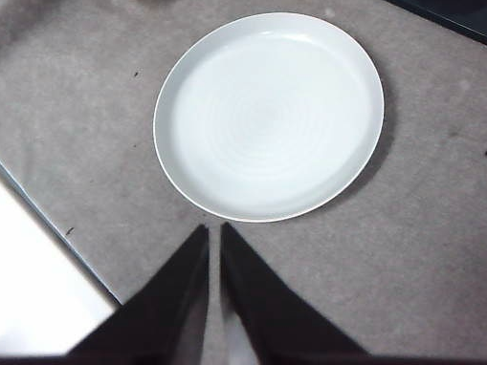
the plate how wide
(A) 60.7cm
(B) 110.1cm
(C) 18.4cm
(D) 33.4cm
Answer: (C) 18.4cm
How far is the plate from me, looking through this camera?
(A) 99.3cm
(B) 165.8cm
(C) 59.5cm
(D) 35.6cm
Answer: (D) 35.6cm
